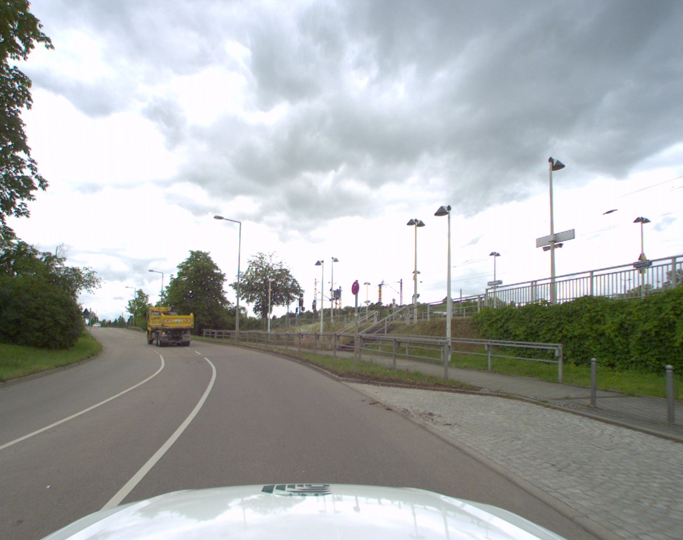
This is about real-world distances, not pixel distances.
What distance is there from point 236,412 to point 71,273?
53.5 metres

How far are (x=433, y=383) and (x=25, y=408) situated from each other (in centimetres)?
932

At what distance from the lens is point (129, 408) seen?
772 cm

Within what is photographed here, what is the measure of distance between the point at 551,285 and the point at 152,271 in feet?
202

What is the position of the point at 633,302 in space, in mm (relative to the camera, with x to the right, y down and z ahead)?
(8792, 1086, 13919)

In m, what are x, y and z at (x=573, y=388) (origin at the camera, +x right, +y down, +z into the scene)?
(5.71, 2.97, 10.91)

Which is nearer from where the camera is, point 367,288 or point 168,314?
point 168,314

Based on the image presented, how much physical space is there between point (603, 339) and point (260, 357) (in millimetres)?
14340

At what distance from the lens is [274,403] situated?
27.0ft

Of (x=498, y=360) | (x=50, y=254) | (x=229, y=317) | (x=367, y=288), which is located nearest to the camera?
(x=498, y=360)

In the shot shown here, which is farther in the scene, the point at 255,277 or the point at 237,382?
the point at 255,277

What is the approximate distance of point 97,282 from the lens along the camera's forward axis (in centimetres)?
4989

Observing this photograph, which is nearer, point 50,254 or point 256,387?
point 256,387

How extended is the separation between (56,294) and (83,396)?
15629 millimetres

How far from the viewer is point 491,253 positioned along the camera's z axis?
43.9m

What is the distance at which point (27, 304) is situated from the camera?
17.8 meters

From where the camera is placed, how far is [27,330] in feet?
58.4

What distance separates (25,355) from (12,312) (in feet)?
7.84

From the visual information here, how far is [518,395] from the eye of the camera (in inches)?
365

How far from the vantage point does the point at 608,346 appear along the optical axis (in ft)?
46.4

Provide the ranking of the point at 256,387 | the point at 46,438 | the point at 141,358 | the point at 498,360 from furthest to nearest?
the point at 141,358
the point at 498,360
the point at 256,387
the point at 46,438

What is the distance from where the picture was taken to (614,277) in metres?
14.7

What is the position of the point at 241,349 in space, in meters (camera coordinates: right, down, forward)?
(-6.93, 5.38, 27.43)
